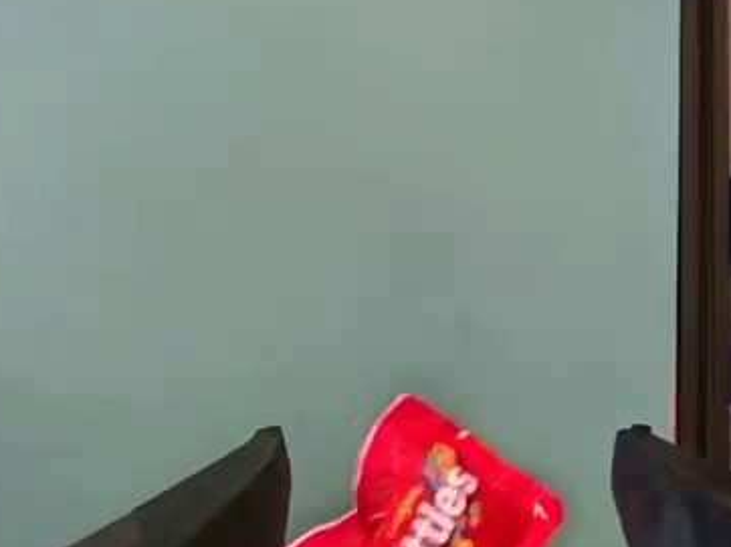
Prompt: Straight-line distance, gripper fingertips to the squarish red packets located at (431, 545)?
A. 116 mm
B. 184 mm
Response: A

